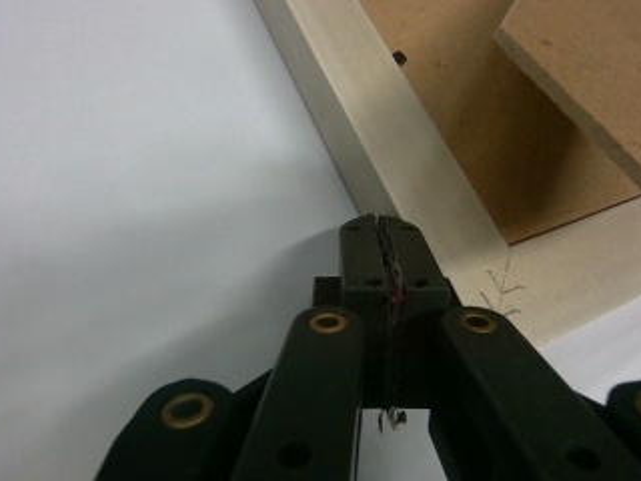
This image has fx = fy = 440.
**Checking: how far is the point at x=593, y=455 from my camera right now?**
1.9 inches

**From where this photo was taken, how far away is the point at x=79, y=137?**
5.6 inches

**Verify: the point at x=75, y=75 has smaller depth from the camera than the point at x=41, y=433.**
No

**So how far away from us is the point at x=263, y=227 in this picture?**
5.6 inches

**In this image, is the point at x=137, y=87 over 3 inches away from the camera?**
Yes

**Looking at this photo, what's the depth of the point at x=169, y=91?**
6.1 inches

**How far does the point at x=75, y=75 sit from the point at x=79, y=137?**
1.0 inches

